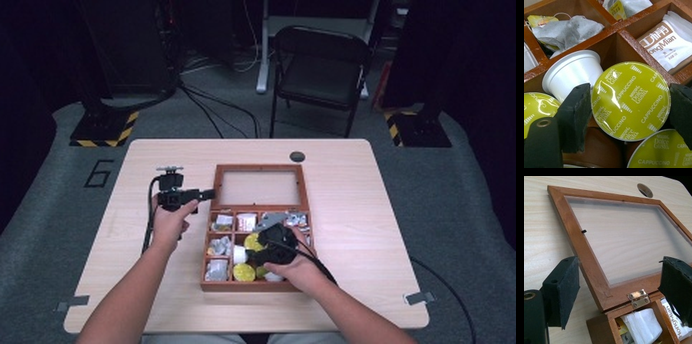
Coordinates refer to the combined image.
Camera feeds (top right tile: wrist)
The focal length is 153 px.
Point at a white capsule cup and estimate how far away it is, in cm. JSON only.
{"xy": [573, 73], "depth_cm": 10.8}
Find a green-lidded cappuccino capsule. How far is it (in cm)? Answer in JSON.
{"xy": [630, 100], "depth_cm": 10.0}
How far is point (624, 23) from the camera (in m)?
0.127
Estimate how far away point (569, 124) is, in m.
0.065
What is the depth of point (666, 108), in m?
0.096
